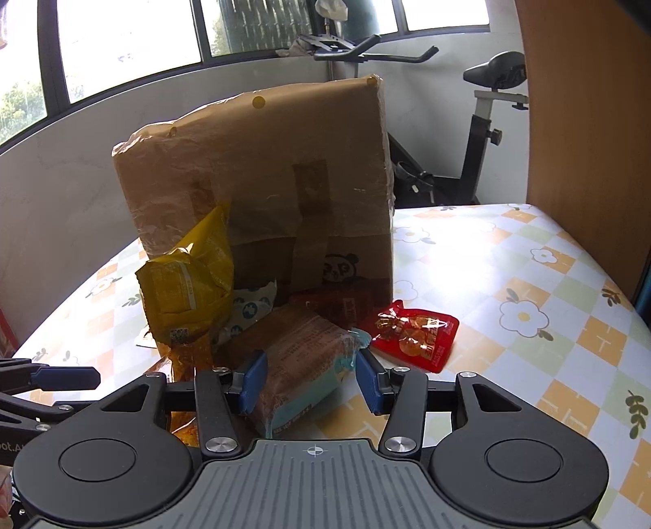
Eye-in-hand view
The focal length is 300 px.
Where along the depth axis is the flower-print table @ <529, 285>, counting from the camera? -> about 0.289 m
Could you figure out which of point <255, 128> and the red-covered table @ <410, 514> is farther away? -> not visible
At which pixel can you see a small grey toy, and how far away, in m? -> small grey toy not found
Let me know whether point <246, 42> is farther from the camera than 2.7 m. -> no
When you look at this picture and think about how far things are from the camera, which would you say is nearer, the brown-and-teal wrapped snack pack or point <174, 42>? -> the brown-and-teal wrapped snack pack
